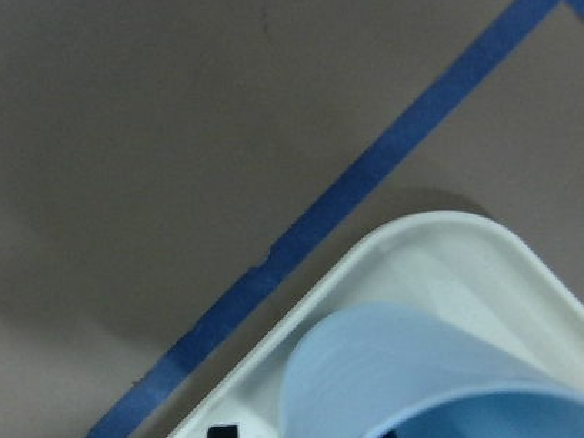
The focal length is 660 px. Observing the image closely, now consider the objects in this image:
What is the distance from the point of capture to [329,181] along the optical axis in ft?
0.63

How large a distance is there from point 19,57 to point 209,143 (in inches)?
2.18

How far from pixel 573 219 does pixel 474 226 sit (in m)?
0.04

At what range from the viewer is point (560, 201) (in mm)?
206

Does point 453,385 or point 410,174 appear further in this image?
point 410,174

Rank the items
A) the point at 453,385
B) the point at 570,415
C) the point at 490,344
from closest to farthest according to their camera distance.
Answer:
the point at 453,385
the point at 570,415
the point at 490,344

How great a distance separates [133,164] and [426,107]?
85mm

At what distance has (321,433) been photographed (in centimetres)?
13.3

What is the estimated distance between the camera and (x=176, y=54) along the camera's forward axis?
18.0 centimetres

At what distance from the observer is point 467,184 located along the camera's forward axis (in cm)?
20.0

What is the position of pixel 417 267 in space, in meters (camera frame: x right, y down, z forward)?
(0.037, 0.014, 0.197)

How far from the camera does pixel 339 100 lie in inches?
7.45

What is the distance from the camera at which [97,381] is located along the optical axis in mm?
191

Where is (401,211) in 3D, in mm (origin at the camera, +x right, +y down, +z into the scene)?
(32, -2, 198)

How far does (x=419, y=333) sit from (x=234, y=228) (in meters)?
0.06

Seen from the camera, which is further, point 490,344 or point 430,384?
point 490,344

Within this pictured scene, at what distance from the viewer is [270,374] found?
19.6 cm

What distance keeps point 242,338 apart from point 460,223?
7.2 centimetres

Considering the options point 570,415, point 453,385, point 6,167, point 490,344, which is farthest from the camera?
point 490,344

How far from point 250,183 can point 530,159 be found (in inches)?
3.29

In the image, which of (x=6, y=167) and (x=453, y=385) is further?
(x=6, y=167)

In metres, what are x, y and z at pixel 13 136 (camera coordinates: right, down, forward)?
(-0.076, -0.023, 0.176)

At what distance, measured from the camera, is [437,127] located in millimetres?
195
